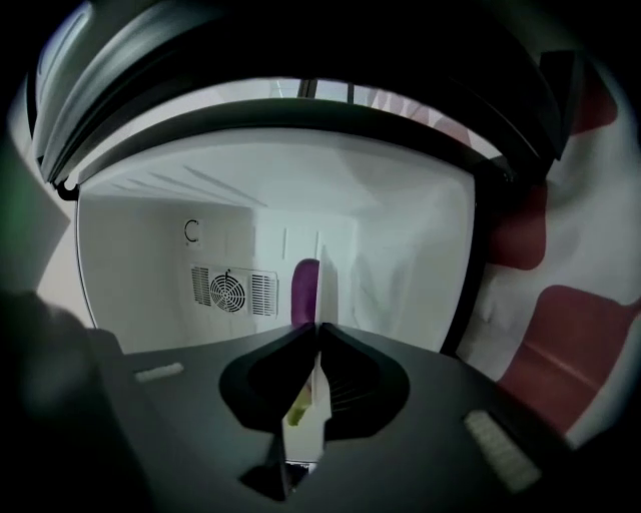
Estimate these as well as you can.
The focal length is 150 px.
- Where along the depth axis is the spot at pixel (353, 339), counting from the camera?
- ~8.1 cm.
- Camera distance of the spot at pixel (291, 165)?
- ~9.2 cm.
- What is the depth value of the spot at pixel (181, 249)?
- ~27.3 cm.
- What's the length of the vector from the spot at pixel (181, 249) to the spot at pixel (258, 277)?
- ~20.1 cm.
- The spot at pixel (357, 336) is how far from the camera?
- ~8.4 cm.
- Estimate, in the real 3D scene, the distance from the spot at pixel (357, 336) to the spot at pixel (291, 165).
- ~11.6 cm.
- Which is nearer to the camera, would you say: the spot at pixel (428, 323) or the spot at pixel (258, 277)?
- The spot at pixel (428, 323).
